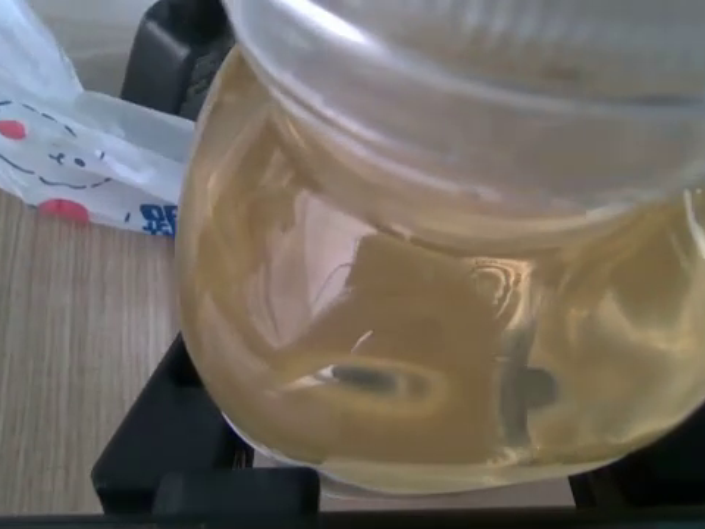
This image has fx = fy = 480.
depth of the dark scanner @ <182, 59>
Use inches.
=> About 10.5 in.
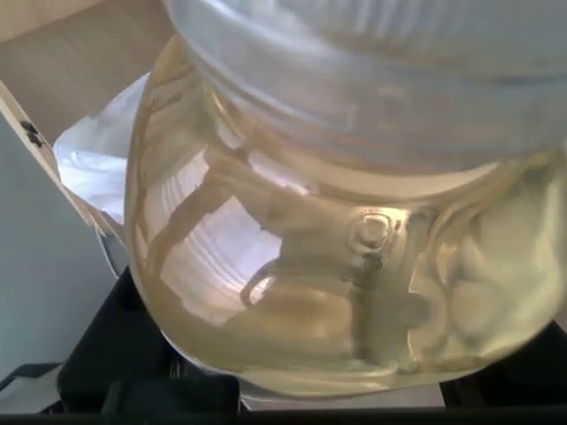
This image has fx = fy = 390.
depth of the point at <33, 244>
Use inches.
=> About 48.3 in.
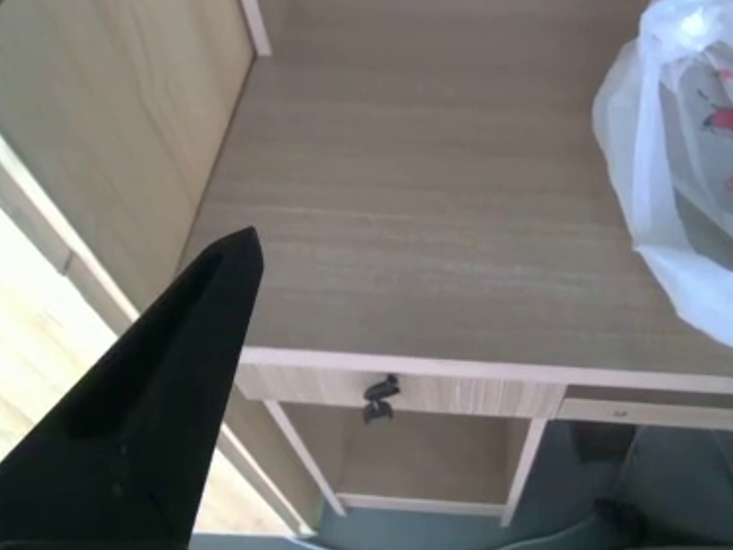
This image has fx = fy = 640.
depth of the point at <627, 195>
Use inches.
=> About 17.9 in.
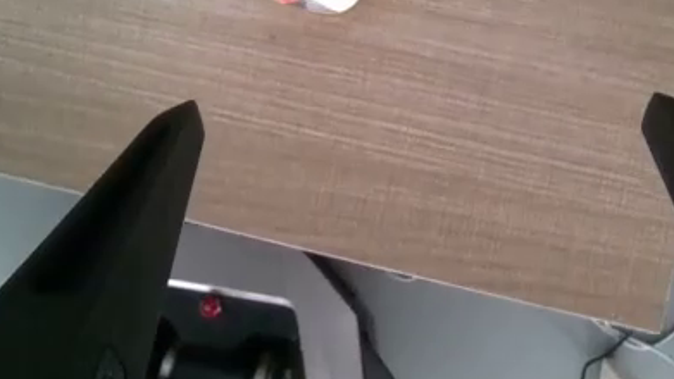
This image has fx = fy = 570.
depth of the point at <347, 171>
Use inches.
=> About 12.2 in.
